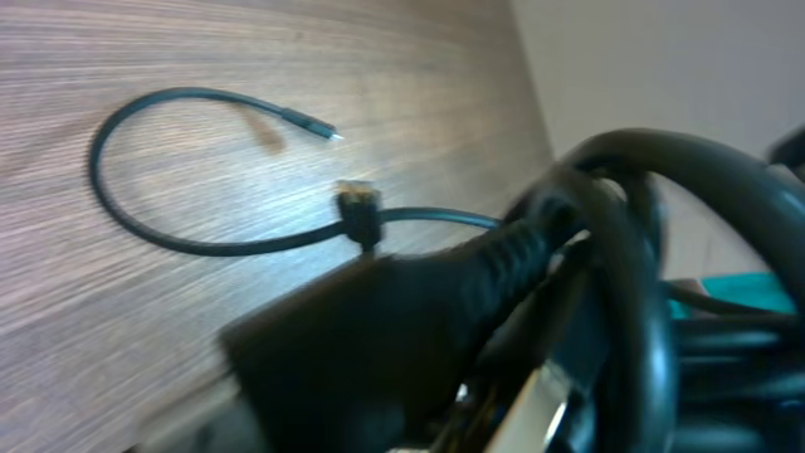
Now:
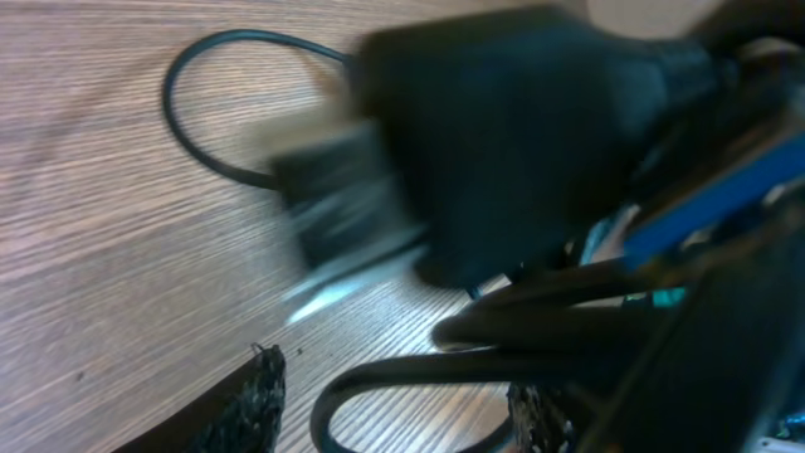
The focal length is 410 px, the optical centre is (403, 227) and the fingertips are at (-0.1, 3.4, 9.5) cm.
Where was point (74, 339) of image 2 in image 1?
[0, 421]
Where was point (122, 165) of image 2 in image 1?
[50, 234]
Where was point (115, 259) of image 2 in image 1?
[44, 332]
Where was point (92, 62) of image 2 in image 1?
[15, 132]
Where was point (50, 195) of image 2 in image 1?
out of view
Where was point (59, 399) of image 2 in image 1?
out of view
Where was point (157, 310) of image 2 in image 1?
[93, 380]
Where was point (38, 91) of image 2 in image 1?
out of view
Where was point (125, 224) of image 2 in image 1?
[54, 295]
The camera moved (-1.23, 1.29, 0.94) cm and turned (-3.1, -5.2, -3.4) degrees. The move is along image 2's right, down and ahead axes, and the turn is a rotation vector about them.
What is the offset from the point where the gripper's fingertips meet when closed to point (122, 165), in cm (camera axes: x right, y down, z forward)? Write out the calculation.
Match in image 1: (50, 234)
Lens distortion: small
Corrected for the turn = (50, 234) rotated by (3.1, 5.2, 3.4) degrees = (111, 194)
Shift in y = 194 - 165 = 29 px
Pixels from centre = 194 - 227 = -33 px
Depth = (focal length * move down - pixels from centre * move ahead) / shift = (410 * 1.29 - (-33) * 0.94) / 29 = (528.9 - (-31.02)) / 29 = 559.92 / 29 = 19.3 cm
Right of the camera ~ -13.4 cm
Down from the camera ~ -3.0 cm
Offset = (right, down, depth) - fingertips = (-13.4, -3.0, 19.3) - (-0.1, 3.4, 9.5) = (-13.3, -6.4, 9.8) cm
Between the fingers? no
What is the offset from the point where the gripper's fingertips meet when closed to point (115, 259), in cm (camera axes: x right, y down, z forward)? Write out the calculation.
Match in image 1: (44, 332)
Lens distortion: small
Corrected for the turn = (44, 332) rotated by (3.1, 5.2, 3.4) degrees = (104, 284)
Shift in y = 284 - 259 = 25 px
Pixels from centre = 284 - 227 = 57 px
Depth = (focal length * move down - pixels from centre * move ahead) / shift = (410 * 1.29 - 57 * 0.94) / 25 = (528.9 - 53.58) / 25 = 475.32 / 25 = 19.0 cm
Right of the camera ~ -13.6 cm
Down from the camera ~ 1.5 cm
Offset = (right, down, depth) - fingertips = (-13.6, 1.5, 19.0) - (-0.1, 3.4, 9.5) = (-13.5, -1.9, 9.5) cm
Between the fingers? no
